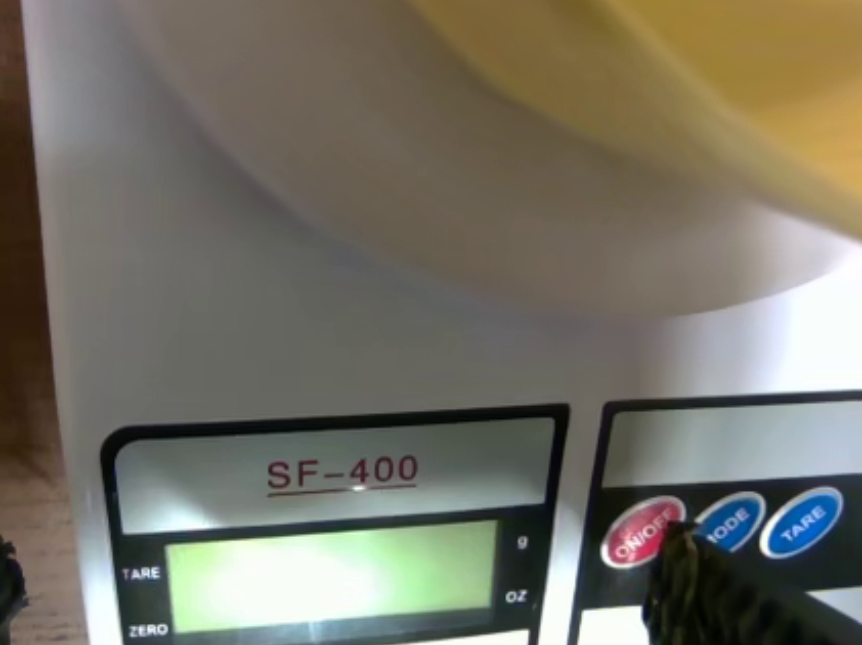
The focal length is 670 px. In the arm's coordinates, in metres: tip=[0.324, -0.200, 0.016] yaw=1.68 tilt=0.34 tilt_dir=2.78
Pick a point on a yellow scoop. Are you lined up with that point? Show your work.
Yellow scoop: pixel (787, 80)
Going straight down, the gripper lands at: (326, 552)
Offset right in the image ≈ 0.049 m
Offset up in the image ≈ 0.066 m
Image right, in the arm's axes = (cos(yaw), sin(yaw)) = (cos(1.68), sin(1.68)) = (-0.109, 0.994)
Image up, in the arm's axes = (-sin(yaw), cos(yaw)) = (-0.994, -0.109)
Move = offset right · image right + offset up · image up = 0.049 · (-0.109, 0.994) + 0.066 · (-0.994, -0.109) = (-0.071, 0.042) m
Target = tip + move = (0.324, -0.200) + (-0.071, 0.042) = (0.253, -0.158) m
Length of the move = √((-0.071)² + 0.042²) = 0.082 m
Lined up (within 0.02 m)? 0.082 ≥ 0.02, so no
